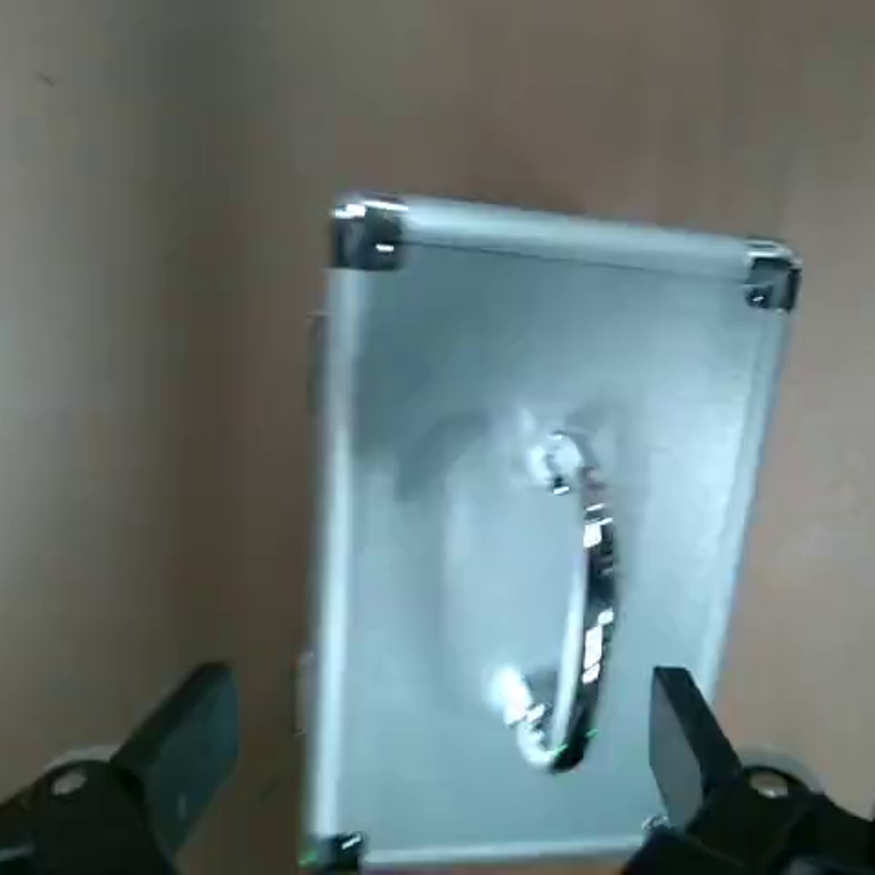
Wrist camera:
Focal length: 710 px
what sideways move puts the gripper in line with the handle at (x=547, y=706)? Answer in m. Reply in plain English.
The lateral move that lines the hand up with the handle at (x=547, y=706) is 0.029 m to the right.

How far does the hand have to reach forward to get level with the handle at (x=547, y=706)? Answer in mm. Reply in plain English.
In the pointing direction, the distance still to close between the jaws and the handle at (x=547, y=706) is 83 mm.

